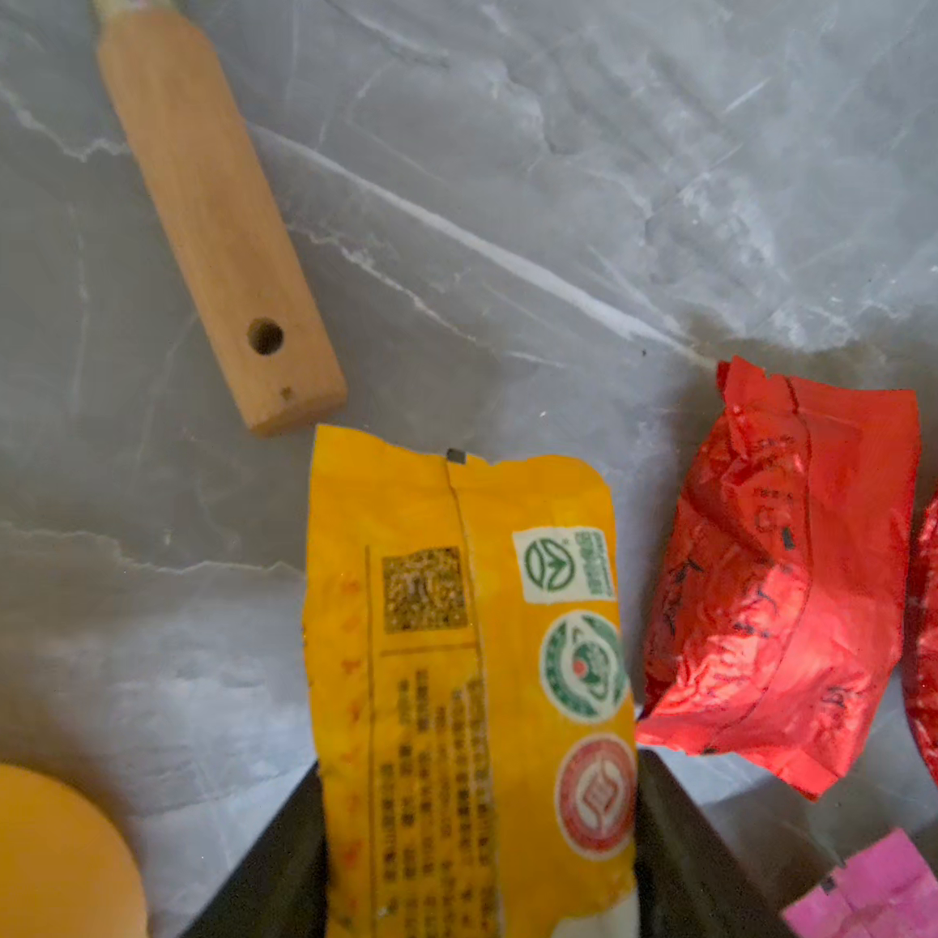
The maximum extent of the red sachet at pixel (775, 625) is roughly 3.7 in.
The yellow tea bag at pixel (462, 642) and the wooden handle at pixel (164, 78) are 4.6 in apart.
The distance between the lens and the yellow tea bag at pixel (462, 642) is 3.0 in.
